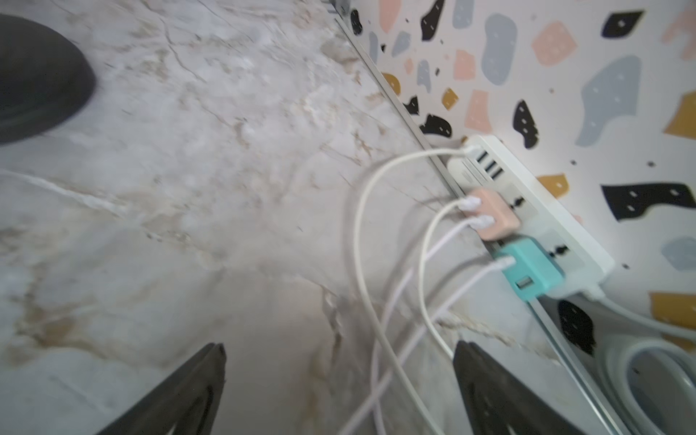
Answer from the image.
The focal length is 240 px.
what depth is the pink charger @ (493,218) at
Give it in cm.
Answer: 20.1 cm, roughly.
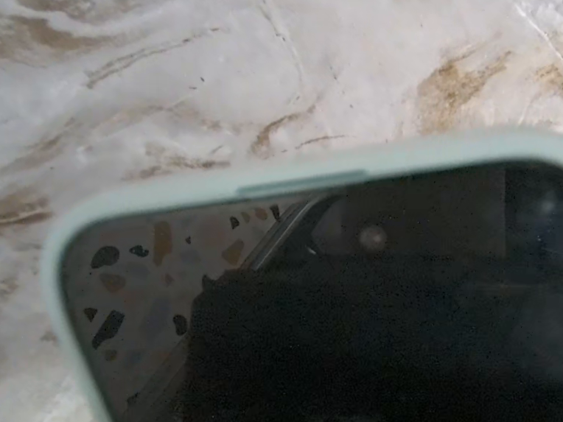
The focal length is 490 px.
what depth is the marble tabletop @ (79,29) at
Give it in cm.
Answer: 21.6 cm, roughly.
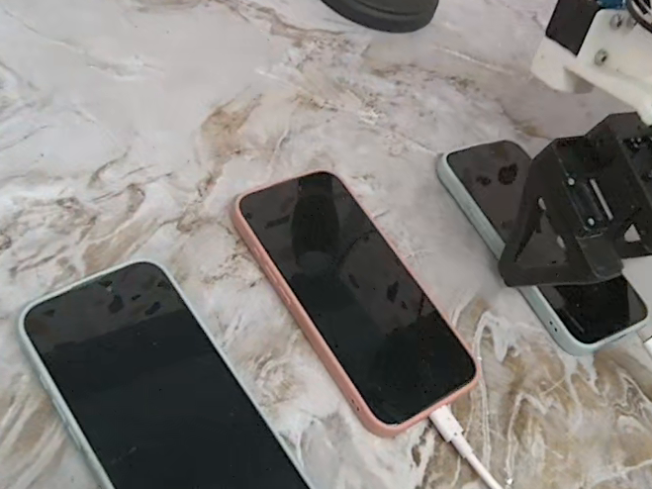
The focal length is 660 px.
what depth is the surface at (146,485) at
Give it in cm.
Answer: 25.6 cm, roughly.
